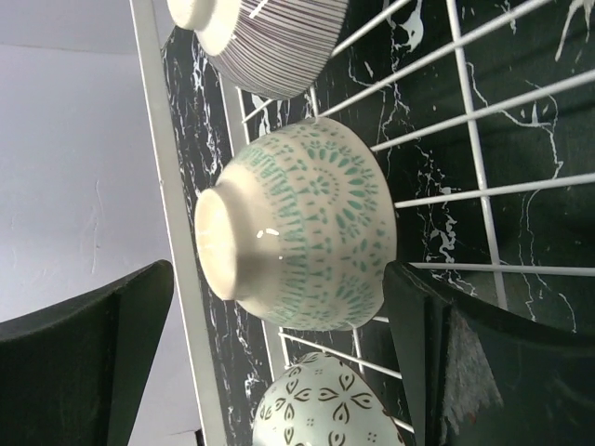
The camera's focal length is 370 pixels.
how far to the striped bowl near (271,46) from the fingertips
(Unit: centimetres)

10.2 centimeters

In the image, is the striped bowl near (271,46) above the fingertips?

yes

